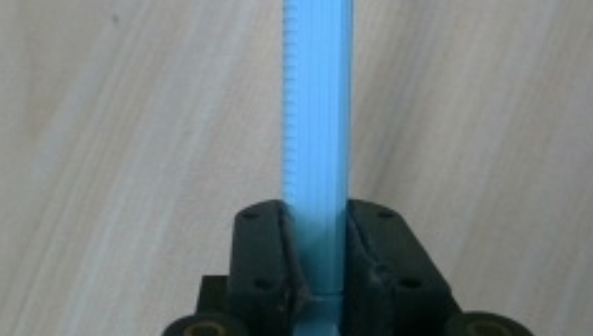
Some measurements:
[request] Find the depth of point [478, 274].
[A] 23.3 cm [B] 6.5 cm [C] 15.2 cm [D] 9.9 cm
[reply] [C] 15.2 cm
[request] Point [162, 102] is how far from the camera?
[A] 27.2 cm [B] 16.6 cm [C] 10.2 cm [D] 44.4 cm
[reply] [B] 16.6 cm
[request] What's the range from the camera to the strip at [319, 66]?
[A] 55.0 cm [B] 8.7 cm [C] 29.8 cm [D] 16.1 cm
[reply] [B] 8.7 cm
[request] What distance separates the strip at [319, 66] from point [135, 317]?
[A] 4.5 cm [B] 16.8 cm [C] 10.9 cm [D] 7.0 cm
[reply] [C] 10.9 cm
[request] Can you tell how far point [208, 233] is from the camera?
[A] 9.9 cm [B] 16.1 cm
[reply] [B] 16.1 cm
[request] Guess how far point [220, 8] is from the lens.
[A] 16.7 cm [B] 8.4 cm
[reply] [A] 16.7 cm
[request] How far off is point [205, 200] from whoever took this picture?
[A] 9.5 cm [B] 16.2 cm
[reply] [B] 16.2 cm
